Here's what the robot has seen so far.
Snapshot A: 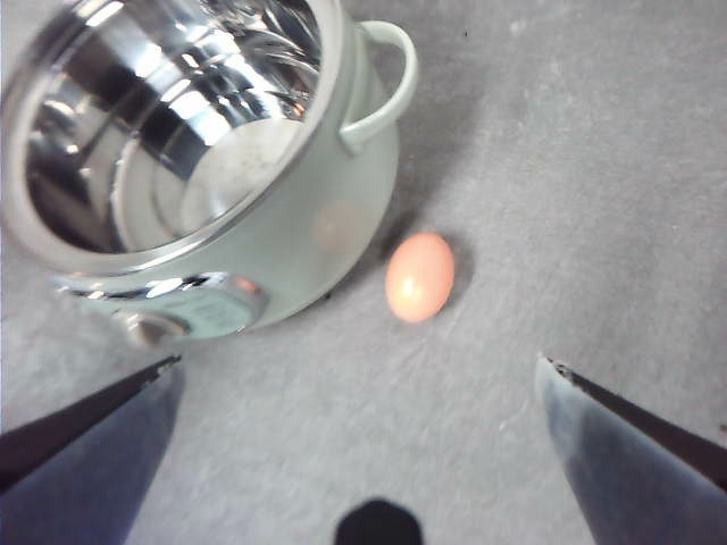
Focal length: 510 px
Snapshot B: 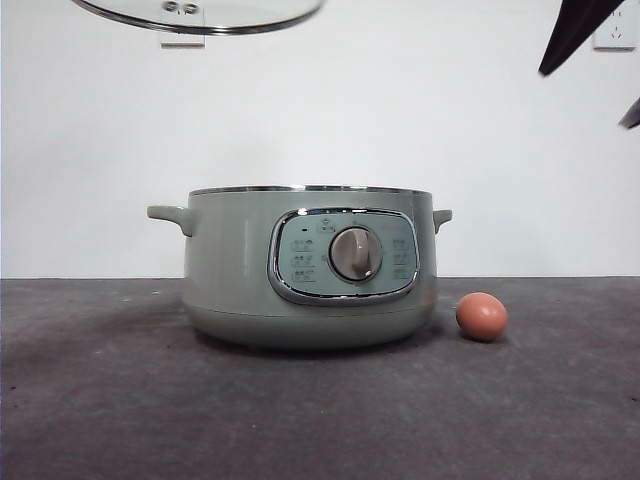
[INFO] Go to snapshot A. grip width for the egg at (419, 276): 1.7 inches
